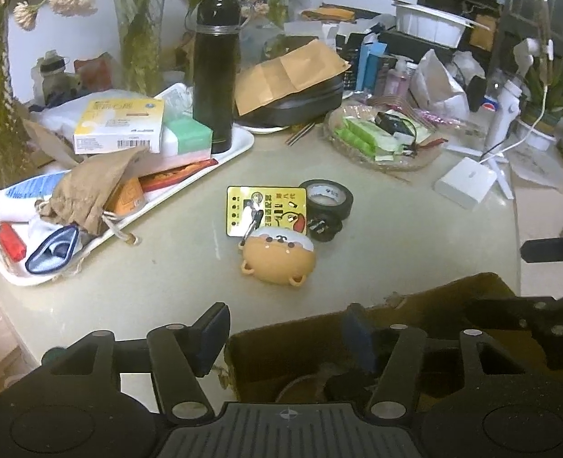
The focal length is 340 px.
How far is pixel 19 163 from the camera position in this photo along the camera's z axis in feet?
1.163

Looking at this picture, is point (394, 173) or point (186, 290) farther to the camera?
point (394, 173)

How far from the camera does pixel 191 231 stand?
14.87 inches

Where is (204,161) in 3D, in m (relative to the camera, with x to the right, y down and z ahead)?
(-0.112, -0.097, 0.469)

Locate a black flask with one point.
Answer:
(215, 73)

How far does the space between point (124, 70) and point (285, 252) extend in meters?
0.410

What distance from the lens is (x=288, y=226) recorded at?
35.5 cm

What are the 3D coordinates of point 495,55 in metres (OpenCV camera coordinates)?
(0.893, -0.731, 1.057)

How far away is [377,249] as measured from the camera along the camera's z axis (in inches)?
15.07

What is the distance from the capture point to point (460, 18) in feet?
2.390

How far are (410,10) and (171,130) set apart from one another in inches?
30.88

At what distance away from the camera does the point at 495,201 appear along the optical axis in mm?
507

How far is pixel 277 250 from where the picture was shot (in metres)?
0.306

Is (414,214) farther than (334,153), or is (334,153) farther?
(334,153)

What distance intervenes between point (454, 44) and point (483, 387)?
3.438 feet

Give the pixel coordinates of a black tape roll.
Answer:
[327,198]

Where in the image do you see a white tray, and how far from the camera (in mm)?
(219, 163), 461 mm

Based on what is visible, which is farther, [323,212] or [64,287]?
[323,212]

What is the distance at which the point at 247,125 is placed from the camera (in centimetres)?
58.6

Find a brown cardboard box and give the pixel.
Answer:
(418, 321)

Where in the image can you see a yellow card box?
(265, 209)

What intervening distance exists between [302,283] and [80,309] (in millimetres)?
223

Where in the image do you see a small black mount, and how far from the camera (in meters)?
(324,227), 0.373 meters
